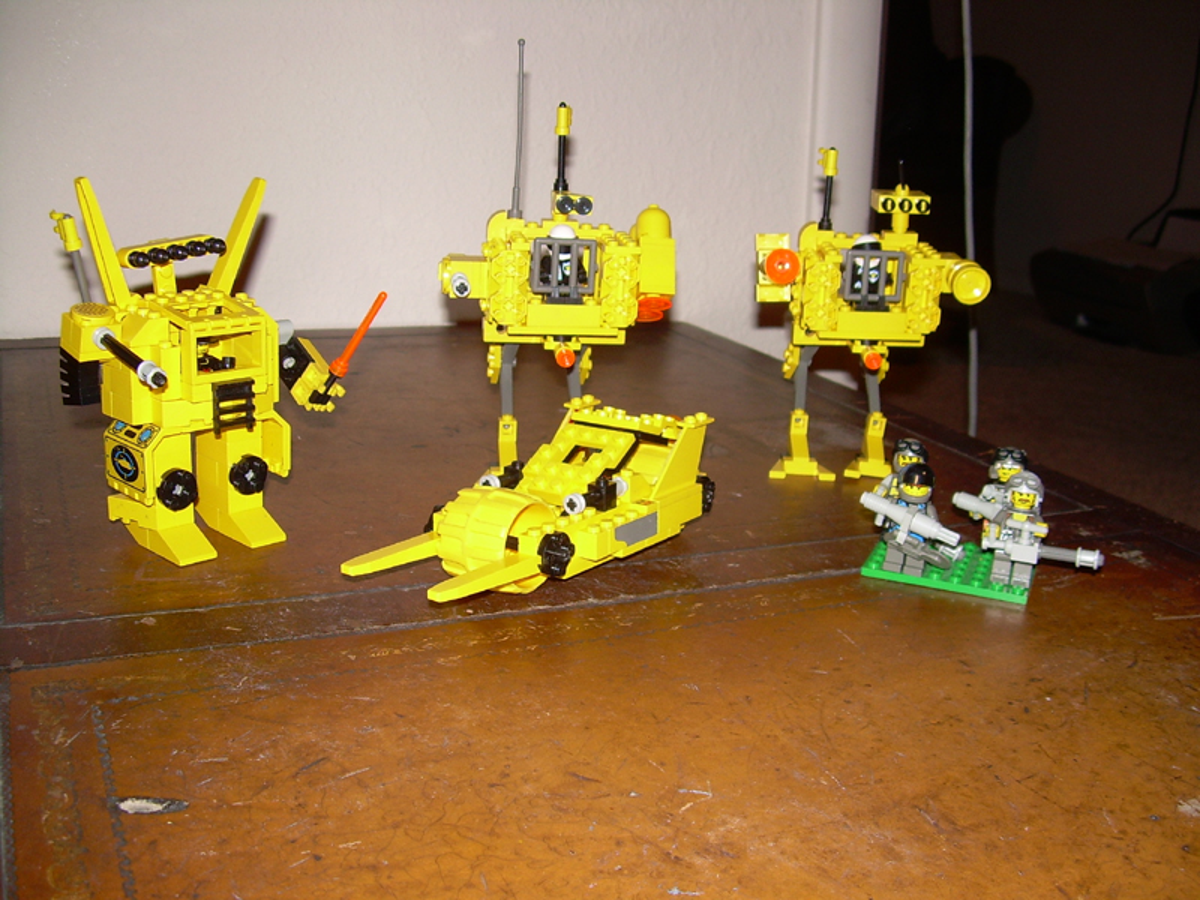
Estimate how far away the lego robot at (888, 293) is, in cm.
62.6
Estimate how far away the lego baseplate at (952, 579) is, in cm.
53.6
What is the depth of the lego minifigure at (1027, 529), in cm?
50.3
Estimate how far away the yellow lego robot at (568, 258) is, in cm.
58.6
